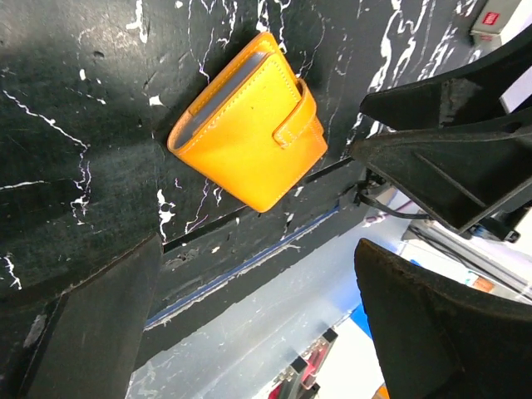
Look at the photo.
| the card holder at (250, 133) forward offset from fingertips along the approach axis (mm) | 65 |
